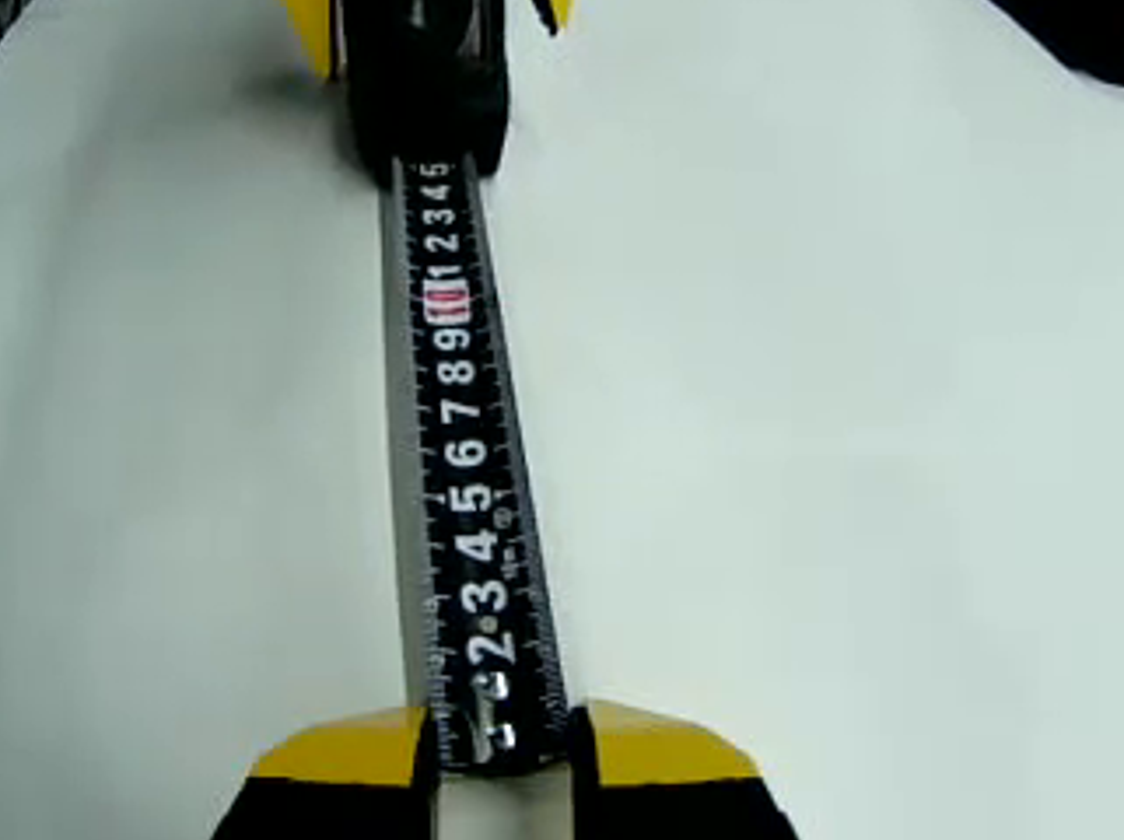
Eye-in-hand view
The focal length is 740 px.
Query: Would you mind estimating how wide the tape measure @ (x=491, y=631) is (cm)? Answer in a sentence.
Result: The tape measure @ (x=491, y=631) is approximately 2.2 centimeters in width.
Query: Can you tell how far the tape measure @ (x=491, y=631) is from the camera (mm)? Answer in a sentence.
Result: The depth of the tape measure @ (x=491, y=631) is 127 millimeters.
